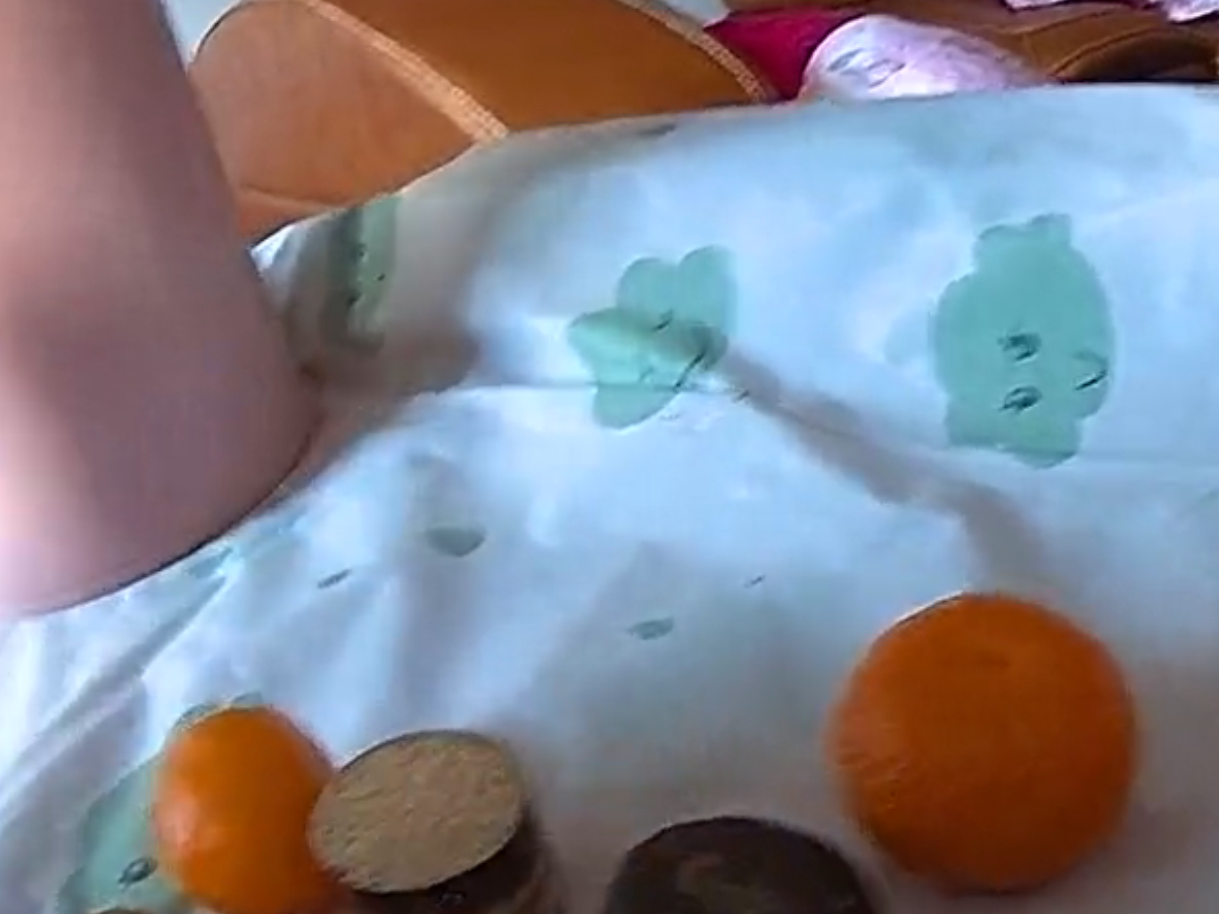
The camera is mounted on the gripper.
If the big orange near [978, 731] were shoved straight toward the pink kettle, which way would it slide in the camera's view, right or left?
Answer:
left
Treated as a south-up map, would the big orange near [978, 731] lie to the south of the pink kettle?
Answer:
no
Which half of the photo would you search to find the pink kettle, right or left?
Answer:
left
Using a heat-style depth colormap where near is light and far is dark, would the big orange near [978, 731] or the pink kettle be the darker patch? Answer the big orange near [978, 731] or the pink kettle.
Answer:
the pink kettle
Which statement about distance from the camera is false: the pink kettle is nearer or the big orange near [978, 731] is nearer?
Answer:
the pink kettle is nearer
